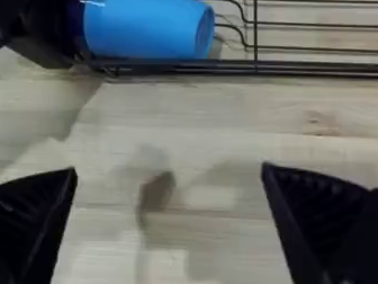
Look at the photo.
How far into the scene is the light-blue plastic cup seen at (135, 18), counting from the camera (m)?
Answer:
Its depth is about 0.353 meters.
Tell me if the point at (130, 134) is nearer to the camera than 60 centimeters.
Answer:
yep
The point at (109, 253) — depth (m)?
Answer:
About 0.424 meters.
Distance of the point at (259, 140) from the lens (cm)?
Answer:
It's about 44.2 centimeters away.
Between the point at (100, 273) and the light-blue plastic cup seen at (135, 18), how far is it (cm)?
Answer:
They're about 25.6 centimeters apart.
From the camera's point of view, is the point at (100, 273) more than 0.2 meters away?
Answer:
yep
